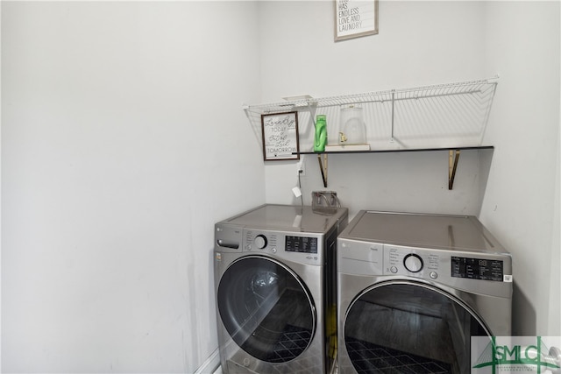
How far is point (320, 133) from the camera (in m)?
1.816
